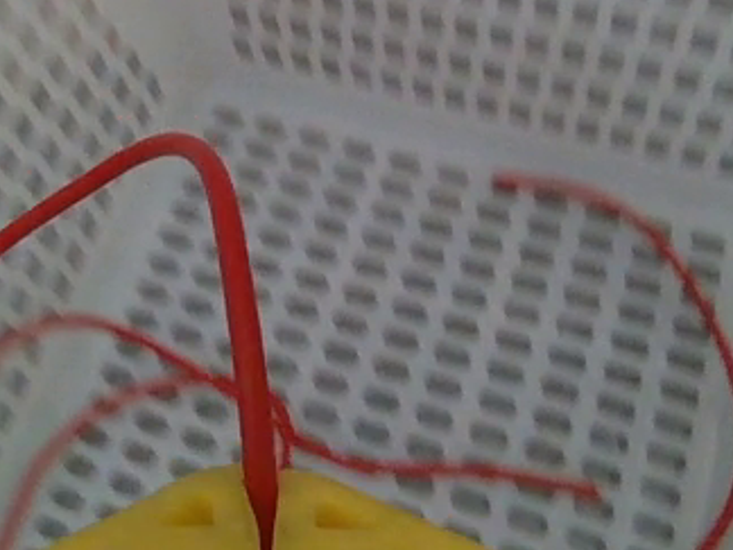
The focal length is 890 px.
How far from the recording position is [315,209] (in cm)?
28.6

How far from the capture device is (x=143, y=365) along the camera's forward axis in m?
0.27

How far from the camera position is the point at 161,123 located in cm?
28.9

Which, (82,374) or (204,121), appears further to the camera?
(204,121)

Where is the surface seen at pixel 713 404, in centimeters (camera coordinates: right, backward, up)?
(9.6, -26.1, -3.5)

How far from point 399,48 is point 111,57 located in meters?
0.09

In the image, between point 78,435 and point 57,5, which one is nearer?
point 57,5

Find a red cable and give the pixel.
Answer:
(229, 243)

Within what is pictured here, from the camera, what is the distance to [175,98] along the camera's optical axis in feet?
0.95

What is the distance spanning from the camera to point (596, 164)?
0.28m

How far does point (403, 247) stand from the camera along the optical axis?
0.28m

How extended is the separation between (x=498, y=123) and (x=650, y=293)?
2.68 inches

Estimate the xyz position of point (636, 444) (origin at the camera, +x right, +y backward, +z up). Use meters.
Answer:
(0.074, -0.260, -0.046)

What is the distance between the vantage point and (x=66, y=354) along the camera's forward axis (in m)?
0.27

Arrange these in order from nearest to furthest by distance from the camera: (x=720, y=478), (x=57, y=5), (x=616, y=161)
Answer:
(x=57, y=5), (x=720, y=478), (x=616, y=161)

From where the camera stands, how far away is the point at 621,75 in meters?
0.25

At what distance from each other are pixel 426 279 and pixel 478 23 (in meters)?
0.08

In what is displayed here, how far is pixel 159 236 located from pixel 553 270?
12.4 centimetres
